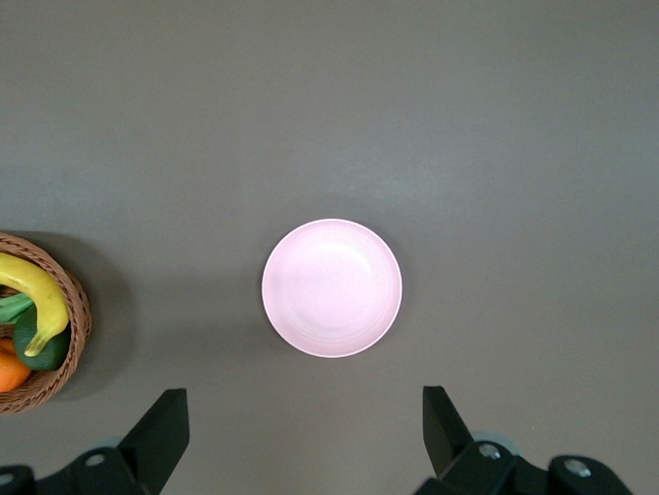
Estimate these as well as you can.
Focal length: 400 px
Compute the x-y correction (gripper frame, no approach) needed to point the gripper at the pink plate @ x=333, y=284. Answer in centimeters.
1.6 right, 3.9 down
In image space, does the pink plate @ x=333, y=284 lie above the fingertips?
yes
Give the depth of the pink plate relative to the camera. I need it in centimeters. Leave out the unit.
57.9
